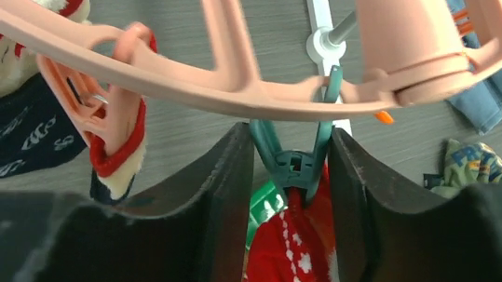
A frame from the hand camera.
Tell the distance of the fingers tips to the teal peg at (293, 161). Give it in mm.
Close to 13 mm.
